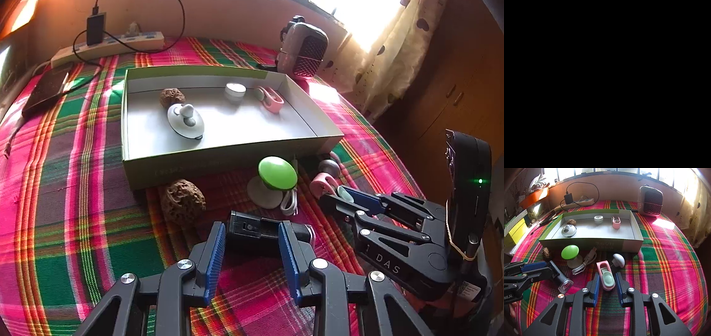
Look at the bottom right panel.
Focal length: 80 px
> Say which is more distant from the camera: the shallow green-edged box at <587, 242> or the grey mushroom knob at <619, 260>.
That's the shallow green-edged box.
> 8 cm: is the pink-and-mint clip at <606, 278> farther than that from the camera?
Yes
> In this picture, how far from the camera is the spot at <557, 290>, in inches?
I'd estimate 4.4 in.
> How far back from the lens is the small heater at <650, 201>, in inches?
About 8.7 in.
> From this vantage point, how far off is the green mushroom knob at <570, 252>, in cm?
Looks like 12.5 cm.
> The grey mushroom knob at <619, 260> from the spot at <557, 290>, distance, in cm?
roughly 12.1 cm
